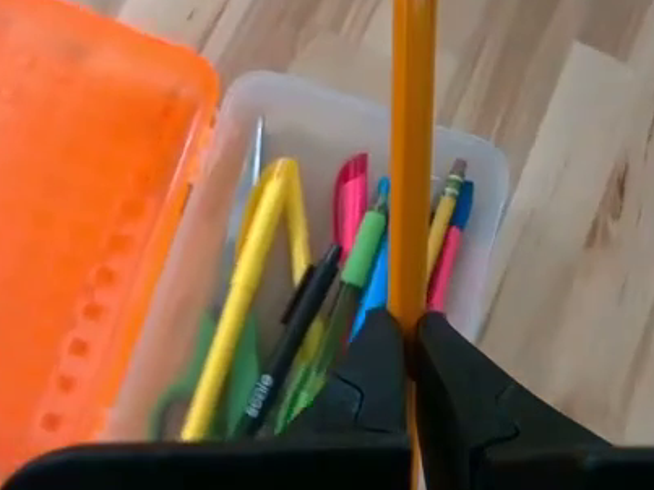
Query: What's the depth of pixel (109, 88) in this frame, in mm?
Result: 258
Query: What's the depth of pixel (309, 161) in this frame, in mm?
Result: 254
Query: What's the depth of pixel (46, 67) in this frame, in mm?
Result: 253
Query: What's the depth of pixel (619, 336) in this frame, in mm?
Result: 254
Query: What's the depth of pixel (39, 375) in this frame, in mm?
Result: 241
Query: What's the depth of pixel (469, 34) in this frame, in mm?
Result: 276
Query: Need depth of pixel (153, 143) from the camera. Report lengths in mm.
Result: 259
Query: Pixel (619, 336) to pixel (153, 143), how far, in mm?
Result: 249
